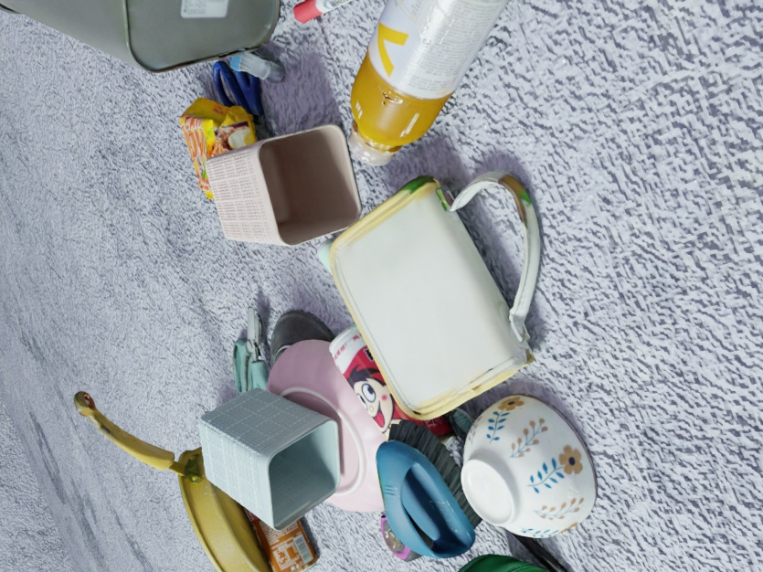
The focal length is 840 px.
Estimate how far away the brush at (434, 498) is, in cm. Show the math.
Opposite edges: (394, 423), (449, 558)
True size parallel to the image plane ≈ 11.8 cm
Apparent size = √((449 − 394)² + (558 − 423)²) = 146 px
Distance = focal length × true size ÷ apparent size = 840 × 11.8 ÷ 146 = 67.9 cm
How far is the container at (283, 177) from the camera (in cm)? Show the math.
Opposite edges: (216, 209), (354, 174)
True size parallel to the image plane ≈ 12.7 cm
Apparent size = √((354 − 216)² + (209 − 174)²) = 142 px
Distance = focal length × true size ÷ apparent size = 840 × 12.7 ÷ 142 = 75.1 cm
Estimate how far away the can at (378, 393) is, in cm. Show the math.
Opposite edges: (337, 335), (444, 442)
True size parallel to the image plane ≈ 13.5 cm
Apparent size = √((444 − 337)² + (442 − 335)²) = 151 px
Distance = focal length × true size ÷ apparent size = 840 × 13.5 ÷ 151 = 75.1 cm
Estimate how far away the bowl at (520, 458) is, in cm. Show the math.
Opposite edges: (528, 396), (528, 538)
True size parallel to the image plane ≈ 10.9 cm
Apparent size = 538 − 396 = 142 px
Distance = focal length × true size ÷ apparent size = 840 × 10.9 ÷ 142 = 64.5 cm
